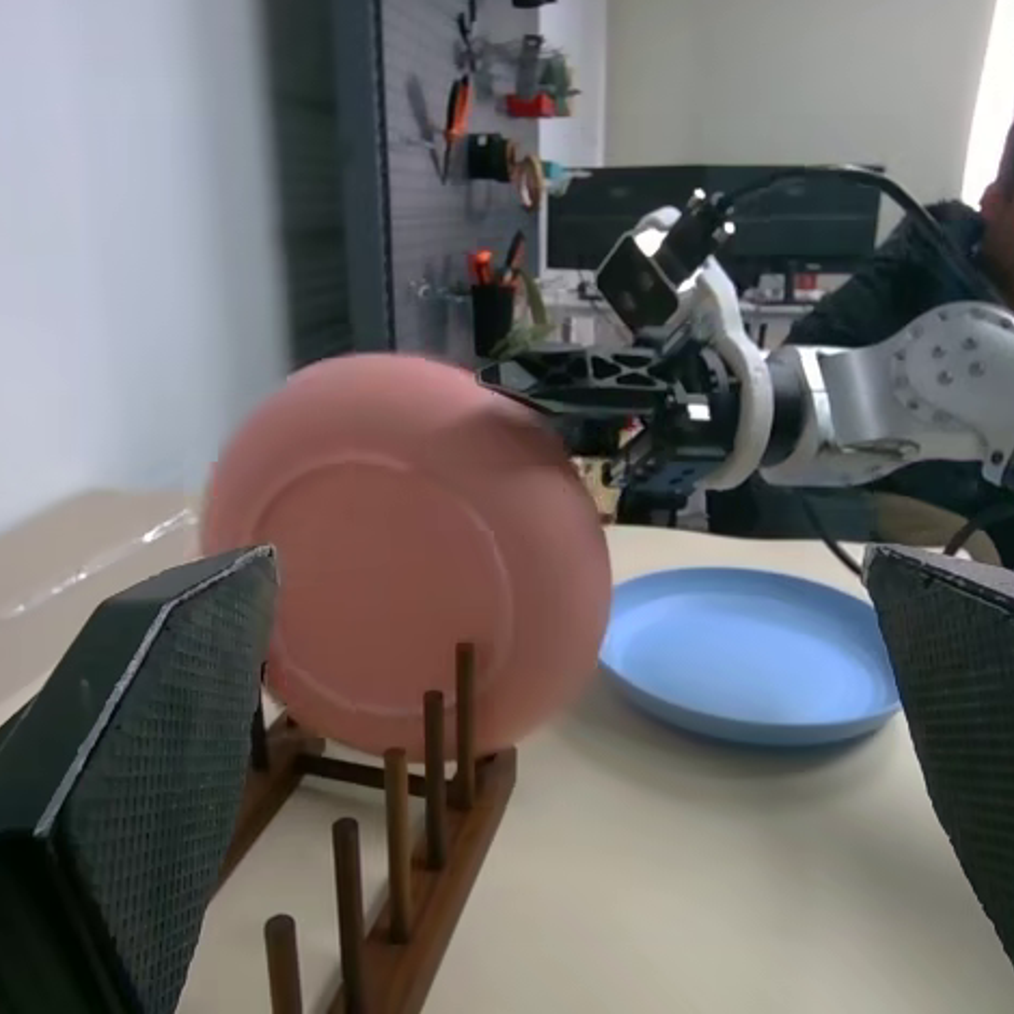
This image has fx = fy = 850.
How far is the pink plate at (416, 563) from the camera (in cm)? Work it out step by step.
Actual span ~ 17.5 cm
Endpoints: (324, 363), (499, 745)
Apparent span = sqrt((499 - 324)**2 + (745 - 363)**2) = 420 px
Depth = focal length * actual span / apparent span = 850 * 17.5 / 420 = 35.4 cm
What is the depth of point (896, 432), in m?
0.363
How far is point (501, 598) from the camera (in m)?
0.333
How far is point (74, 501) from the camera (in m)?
0.796
